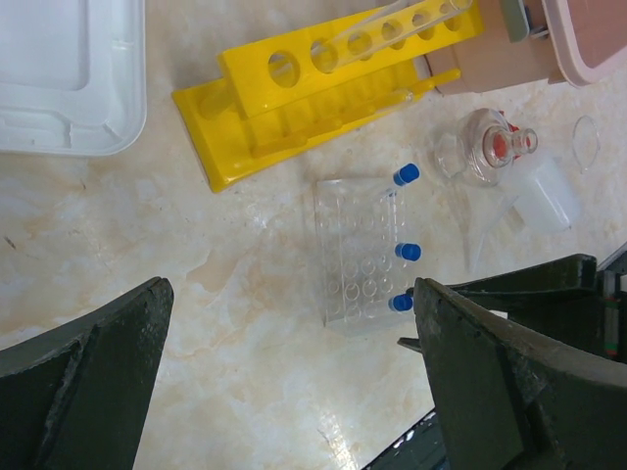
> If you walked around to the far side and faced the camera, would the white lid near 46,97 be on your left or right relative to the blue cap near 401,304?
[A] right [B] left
A
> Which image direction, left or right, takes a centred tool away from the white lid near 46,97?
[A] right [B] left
A
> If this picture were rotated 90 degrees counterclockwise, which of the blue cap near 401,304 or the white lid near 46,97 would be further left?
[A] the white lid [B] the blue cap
A
